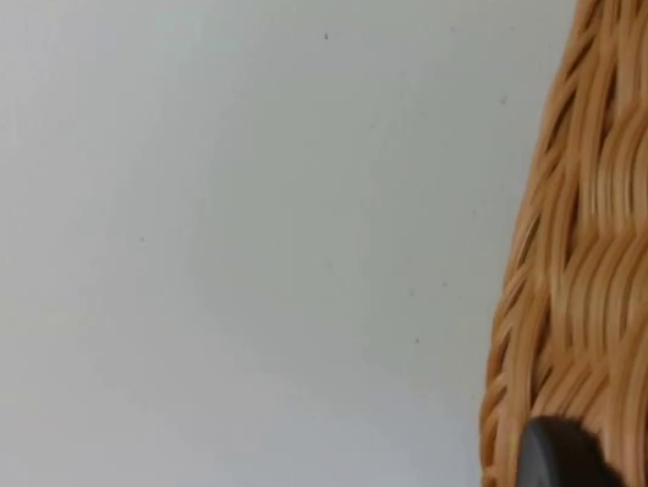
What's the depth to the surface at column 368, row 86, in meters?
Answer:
The surface at column 368, row 86 sits about 0.214 meters away.
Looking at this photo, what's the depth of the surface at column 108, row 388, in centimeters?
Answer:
The camera is 20.7 centimeters from the surface at column 108, row 388.
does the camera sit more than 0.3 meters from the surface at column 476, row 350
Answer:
no
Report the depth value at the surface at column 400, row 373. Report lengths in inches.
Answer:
It's roughly 8.7 inches from the lens.
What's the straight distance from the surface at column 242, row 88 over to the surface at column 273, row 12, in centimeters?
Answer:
2.2 centimeters or so.
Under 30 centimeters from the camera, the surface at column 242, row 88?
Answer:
yes
